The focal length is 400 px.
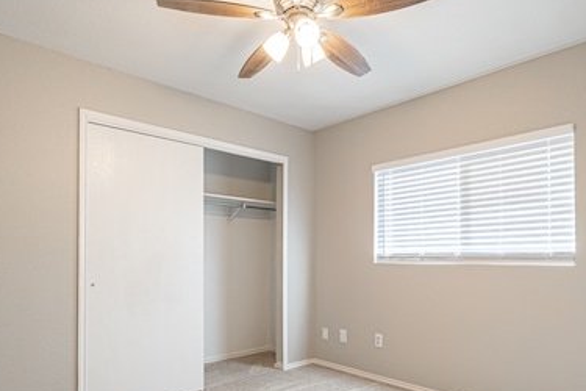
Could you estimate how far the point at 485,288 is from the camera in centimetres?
284

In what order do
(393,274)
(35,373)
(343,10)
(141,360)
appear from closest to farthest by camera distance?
1. (343,10)
2. (35,373)
3. (141,360)
4. (393,274)

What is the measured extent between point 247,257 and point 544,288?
2.84 m

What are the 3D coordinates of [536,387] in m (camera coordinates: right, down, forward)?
(1.61, 1.27, 2.51)

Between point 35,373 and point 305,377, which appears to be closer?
point 35,373

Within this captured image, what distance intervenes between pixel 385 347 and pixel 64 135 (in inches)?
117

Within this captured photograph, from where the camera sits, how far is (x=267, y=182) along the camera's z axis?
472cm

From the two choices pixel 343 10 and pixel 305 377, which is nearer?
pixel 343 10

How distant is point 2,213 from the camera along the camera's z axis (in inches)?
92.9

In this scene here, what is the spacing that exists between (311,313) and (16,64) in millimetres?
3156

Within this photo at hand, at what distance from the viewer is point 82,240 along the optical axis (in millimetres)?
2639

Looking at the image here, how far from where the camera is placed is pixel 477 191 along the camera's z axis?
119 inches

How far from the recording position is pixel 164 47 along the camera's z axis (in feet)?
8.77

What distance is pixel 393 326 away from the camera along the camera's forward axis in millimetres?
3363

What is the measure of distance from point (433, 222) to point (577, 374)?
1393mm

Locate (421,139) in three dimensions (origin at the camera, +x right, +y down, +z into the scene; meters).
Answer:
(1.06, -0.43, 3.40)

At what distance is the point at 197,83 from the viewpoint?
3.20 m

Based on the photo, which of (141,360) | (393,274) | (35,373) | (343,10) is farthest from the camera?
(393,274)

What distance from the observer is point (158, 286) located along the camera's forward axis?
3013 mm

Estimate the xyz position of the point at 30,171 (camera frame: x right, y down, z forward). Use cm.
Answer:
(-163, -13, 250)

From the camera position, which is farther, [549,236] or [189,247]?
[189,247]

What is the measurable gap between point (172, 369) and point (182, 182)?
149cm

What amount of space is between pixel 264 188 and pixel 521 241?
108 inches
